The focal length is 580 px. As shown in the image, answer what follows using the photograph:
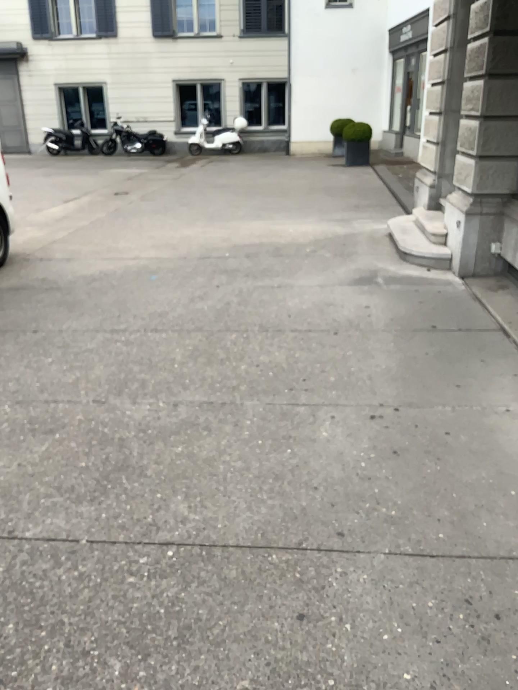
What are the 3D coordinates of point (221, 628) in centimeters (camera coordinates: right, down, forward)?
(-12, 92, 183)

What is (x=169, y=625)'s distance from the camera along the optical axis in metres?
1.86

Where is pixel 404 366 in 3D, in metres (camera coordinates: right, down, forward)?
(0.92, 0.18, 3.64)

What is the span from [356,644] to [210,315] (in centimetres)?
319

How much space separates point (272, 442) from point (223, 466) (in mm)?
304

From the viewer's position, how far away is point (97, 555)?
216 cm

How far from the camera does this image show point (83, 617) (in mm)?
1895

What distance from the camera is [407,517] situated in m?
2.29

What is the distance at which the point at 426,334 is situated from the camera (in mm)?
4125

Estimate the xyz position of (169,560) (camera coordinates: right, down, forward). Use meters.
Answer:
(-0.32, 0.82, 2.12)

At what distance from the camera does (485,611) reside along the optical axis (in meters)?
1.86

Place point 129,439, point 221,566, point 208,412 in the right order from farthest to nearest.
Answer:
point 208,412 → point 129,439 → point 221,566

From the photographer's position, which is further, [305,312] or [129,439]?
[305,312]

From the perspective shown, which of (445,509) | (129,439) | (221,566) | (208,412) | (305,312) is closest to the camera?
(221,566)

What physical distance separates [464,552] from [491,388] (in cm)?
143

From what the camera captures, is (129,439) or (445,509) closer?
(445,509)

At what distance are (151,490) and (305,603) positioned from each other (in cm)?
90

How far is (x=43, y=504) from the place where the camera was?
8.12 feet

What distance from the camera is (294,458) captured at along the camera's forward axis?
8.92ft

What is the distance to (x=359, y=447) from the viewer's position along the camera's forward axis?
2.79 m

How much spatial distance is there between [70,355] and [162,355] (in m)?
0.65

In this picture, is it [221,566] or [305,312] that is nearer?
[221,566]

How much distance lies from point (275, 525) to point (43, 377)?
6.83 ft
